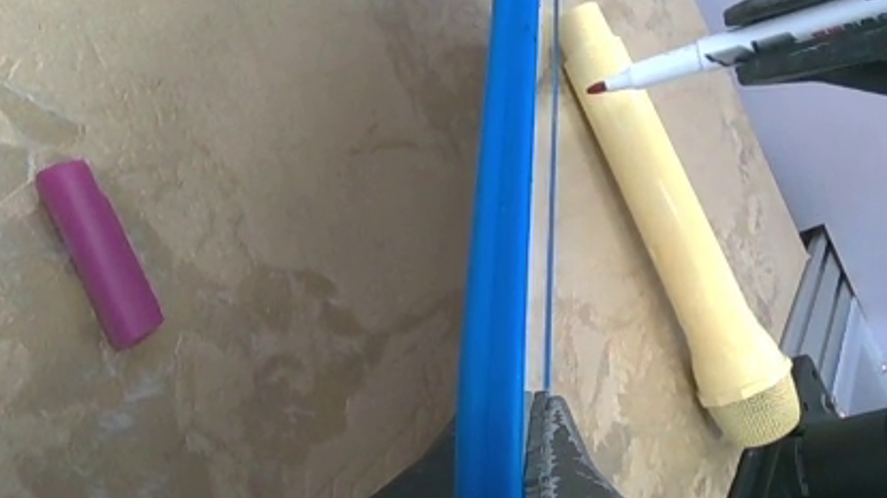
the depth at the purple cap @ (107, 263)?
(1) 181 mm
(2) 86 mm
1
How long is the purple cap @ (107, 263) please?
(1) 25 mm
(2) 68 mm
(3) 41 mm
3
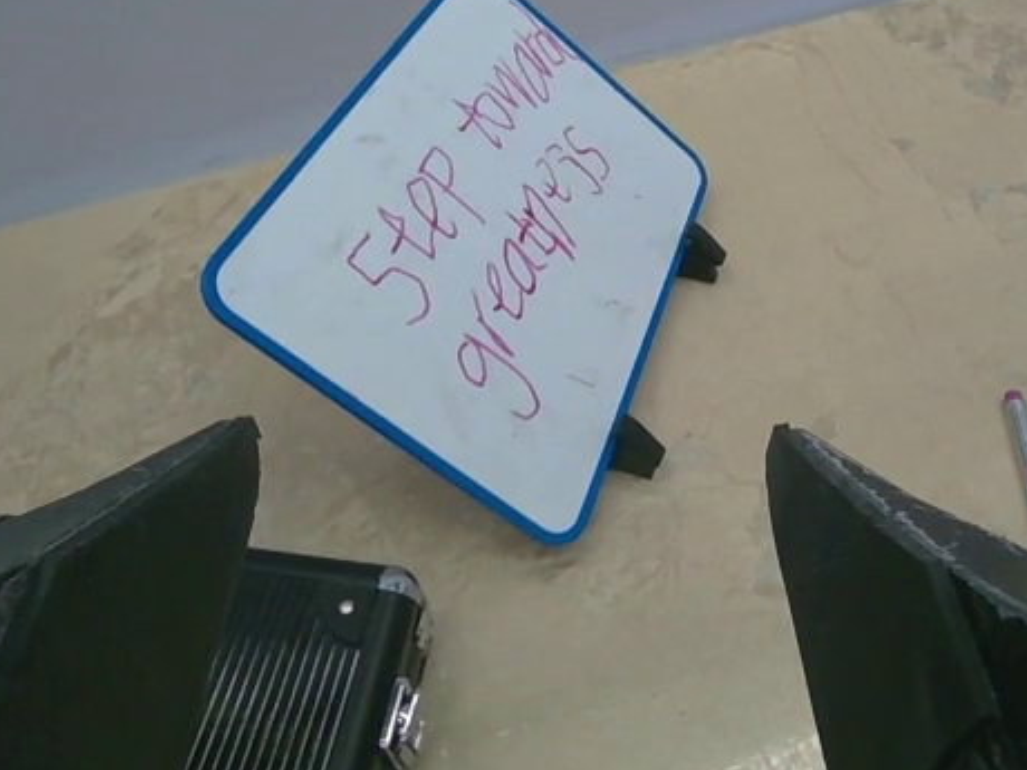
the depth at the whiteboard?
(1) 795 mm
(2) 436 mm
2
